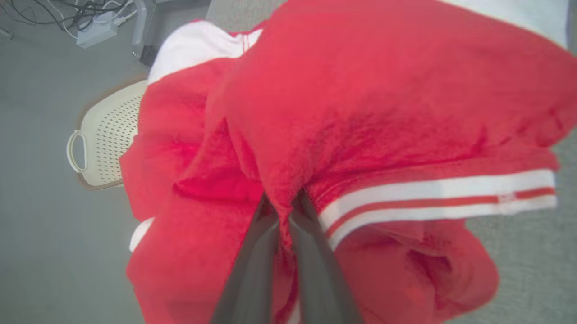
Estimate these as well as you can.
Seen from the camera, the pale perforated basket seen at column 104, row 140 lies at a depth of 23.3 inches.
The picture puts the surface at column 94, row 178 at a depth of 21.2 inches.
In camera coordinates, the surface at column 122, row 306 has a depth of 21.3 inches.
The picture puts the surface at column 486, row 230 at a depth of 4.6 inches.
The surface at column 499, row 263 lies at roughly 4.5 inches from the camera.
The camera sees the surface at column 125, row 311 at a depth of 21.1 inches.
